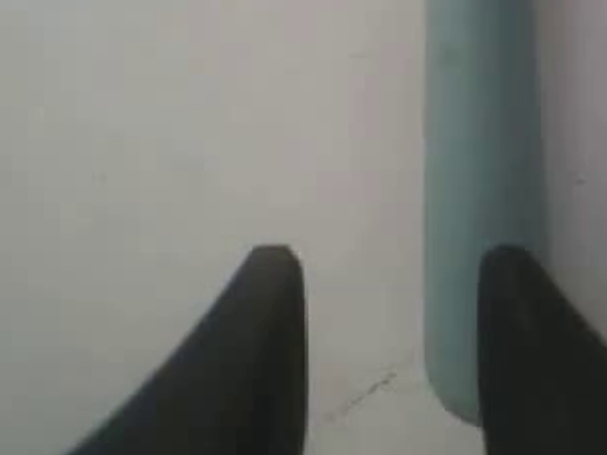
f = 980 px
**How far does the camera sit from the peeler at column 481, row 101?**
163 mm

**how far apart pixel column 401, row 85 and pixel column 81, row 329**
81 mm

**Guess how far pixel column 337, row 329 is from the lens.**
193 mm

**Pixel column 267, row 379 closer than 41 mm to the lens?**
nope

**Is distance camera to pixel column 85, row 167 smaller than 80 mm?**
nope

**What's the front-to-back distance from pixel column 401, row 85 to pixel column 81, row 329, relative to the camera?**
32 mm

**the camera and pixel column 351, row 205 less than 420 mm apart?**
yep

